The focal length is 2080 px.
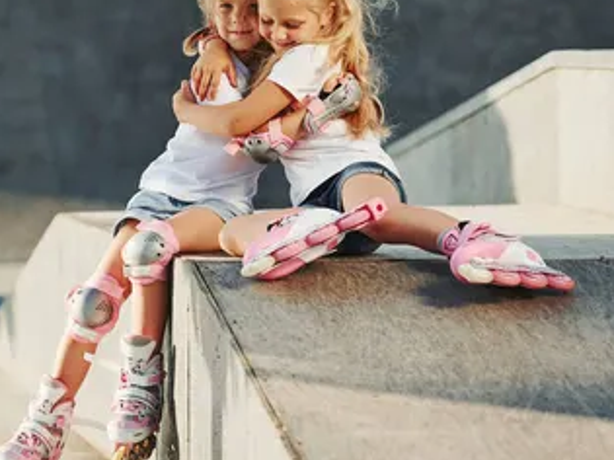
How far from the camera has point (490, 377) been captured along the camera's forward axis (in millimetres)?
5567

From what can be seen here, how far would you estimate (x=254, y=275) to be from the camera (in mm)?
5962

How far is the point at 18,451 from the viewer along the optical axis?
20.4ft

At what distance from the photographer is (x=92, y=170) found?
13.5m

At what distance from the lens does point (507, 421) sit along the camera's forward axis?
17.5 feet

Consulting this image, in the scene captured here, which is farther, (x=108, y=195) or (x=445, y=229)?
(x=108, y=195)

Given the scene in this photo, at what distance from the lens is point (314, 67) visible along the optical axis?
630cm

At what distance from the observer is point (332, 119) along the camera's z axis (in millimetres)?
6394

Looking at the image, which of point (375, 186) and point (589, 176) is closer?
point (375, 186)

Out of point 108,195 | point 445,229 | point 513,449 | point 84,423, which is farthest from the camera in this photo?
point 108,195

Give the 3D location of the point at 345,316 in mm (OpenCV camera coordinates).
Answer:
(110, 244, 5871)

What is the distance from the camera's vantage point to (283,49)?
251 inches

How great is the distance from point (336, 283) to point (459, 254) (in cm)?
38

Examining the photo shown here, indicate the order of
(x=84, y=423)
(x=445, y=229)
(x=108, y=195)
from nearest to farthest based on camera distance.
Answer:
(x=445, y=229) < (x=84, y=423) < (x=108, y=195)

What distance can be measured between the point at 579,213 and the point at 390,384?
115 inches

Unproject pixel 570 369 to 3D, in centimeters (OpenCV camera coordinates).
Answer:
(71, 37, 563)

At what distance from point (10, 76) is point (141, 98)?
86 cm

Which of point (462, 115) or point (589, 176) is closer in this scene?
point (589, 176)

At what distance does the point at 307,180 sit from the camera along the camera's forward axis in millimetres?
6454

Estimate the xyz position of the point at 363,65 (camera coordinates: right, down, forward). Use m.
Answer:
(0.17, -0.51, 6.46)

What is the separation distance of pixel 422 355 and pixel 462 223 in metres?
0.60

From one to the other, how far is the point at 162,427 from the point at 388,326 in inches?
36.7

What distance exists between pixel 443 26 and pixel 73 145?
2.55 m
